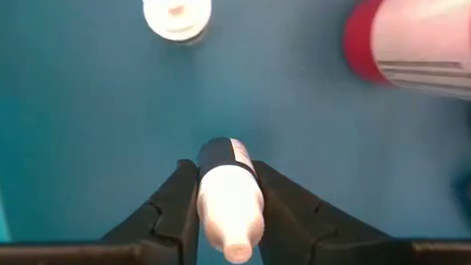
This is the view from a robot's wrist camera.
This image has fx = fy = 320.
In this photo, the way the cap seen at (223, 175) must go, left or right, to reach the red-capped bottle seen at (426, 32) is right.
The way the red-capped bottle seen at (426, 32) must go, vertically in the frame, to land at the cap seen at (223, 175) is down.
